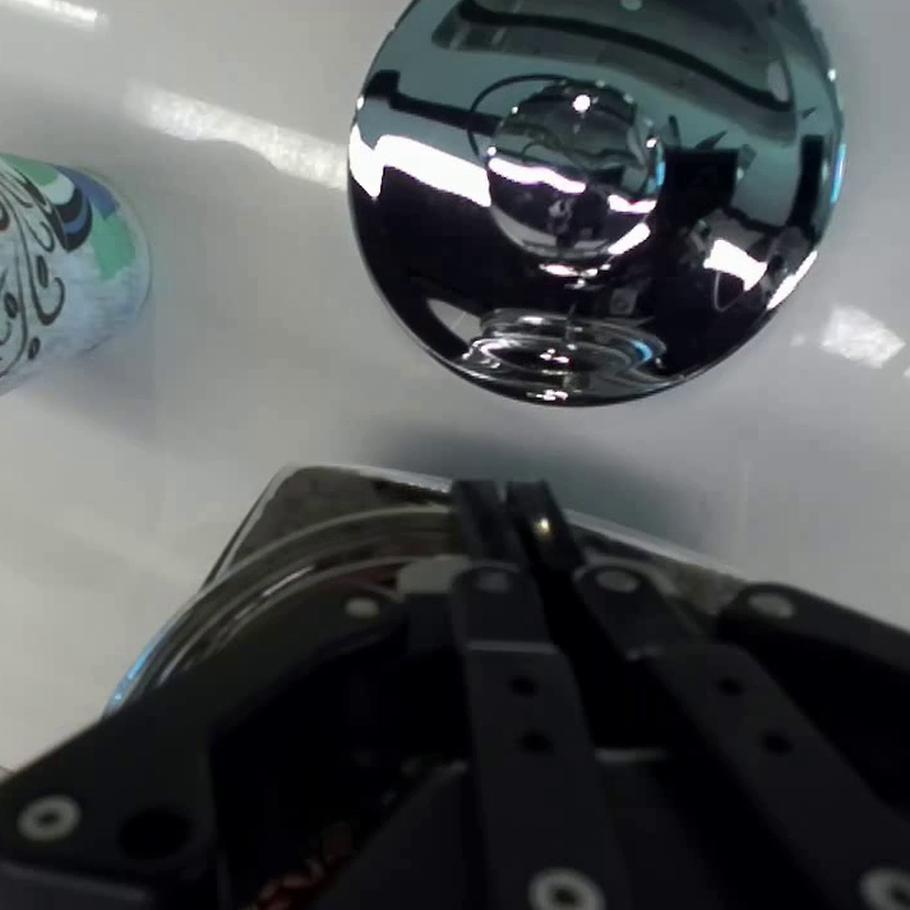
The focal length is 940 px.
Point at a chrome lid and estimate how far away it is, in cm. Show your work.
Pixel: (600, 152)
Endpoints: (351, 197), (836, 197)
Span in pixels = 836 − 351 = 485 px
Physical span ≈ 12.9 cm
Depth = focal length × physical span ÷ span in pixels = 940 × 12.9 ÷ 485 = 25.0 cm
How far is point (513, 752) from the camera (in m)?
0.087
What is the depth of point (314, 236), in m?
0.299
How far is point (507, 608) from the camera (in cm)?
12.1
